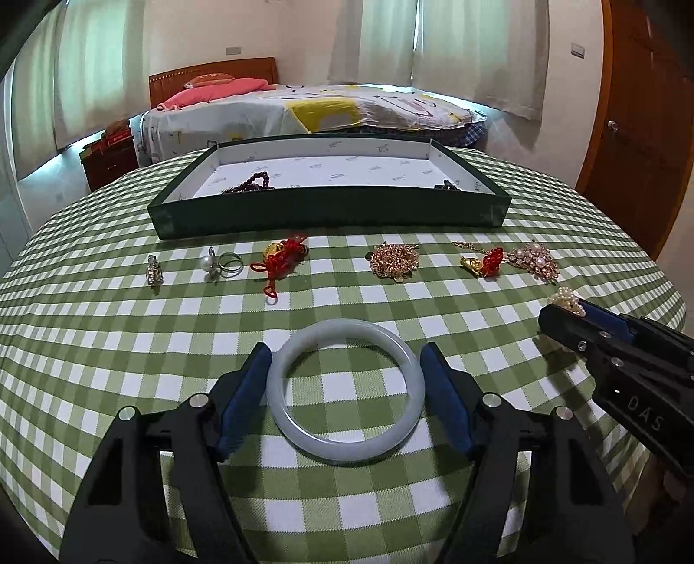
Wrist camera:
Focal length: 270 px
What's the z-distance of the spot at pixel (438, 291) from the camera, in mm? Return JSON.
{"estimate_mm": 165}
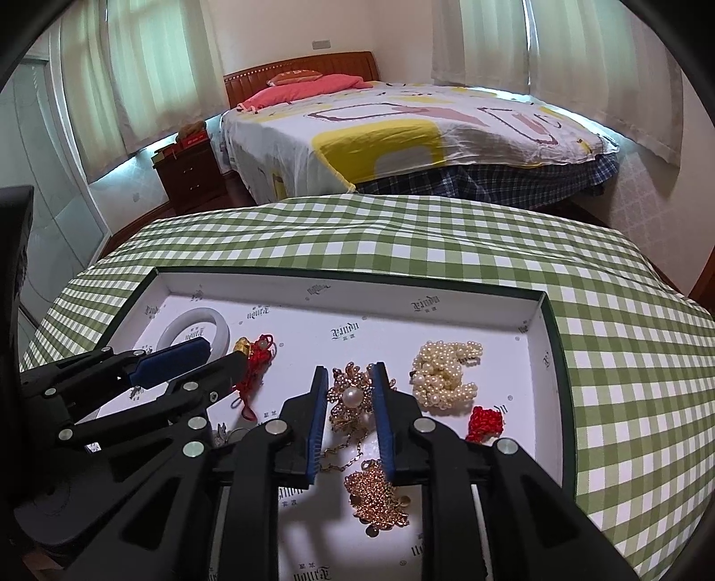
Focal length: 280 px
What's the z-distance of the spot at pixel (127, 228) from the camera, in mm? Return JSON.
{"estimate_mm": 1794}
